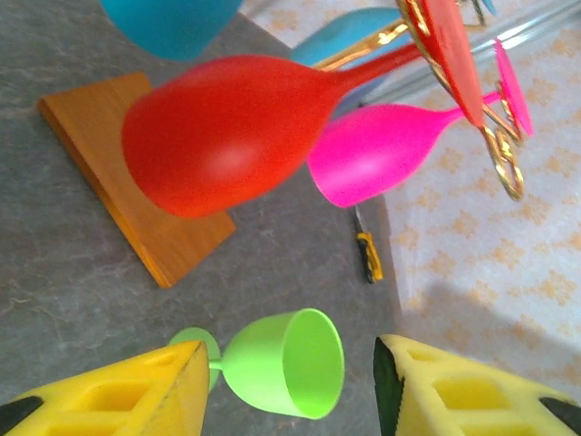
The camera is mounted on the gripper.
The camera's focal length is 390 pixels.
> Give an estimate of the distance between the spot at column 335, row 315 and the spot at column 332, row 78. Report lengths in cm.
51.5 centimeters
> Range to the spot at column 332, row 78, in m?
0.174 meters
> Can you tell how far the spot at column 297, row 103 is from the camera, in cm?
17.7 centimeters
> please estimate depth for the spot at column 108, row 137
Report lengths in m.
0.378 meters
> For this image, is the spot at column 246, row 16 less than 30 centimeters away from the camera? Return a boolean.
false
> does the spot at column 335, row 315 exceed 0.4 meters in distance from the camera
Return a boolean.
true
